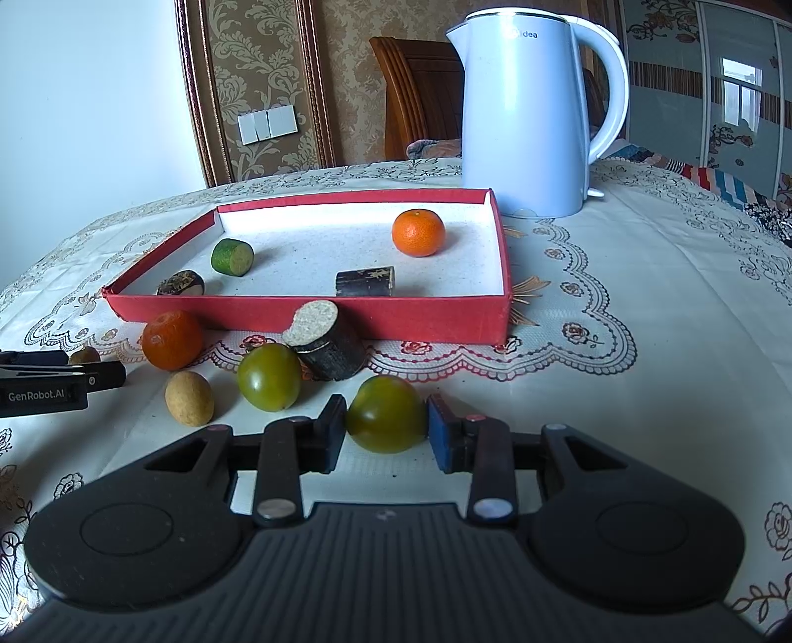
### How far should the jaws open to grab the orange mandarin? In cm, please. Return JSON.
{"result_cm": 4.4}

### Compare the depth of the pale blue kettle and the cream tablecloth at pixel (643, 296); which is closer to the camera? Return JSON.
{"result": "cream tablecloth"}

